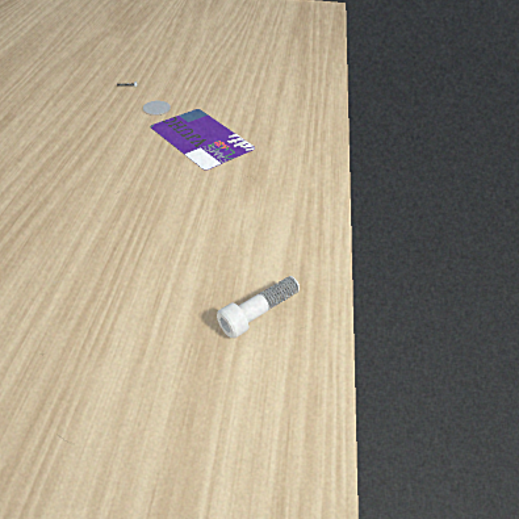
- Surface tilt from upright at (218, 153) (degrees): 90
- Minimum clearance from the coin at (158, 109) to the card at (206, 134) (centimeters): 1.0
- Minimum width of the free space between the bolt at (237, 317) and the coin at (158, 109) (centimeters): 23.8
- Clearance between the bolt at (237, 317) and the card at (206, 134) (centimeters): 14.1
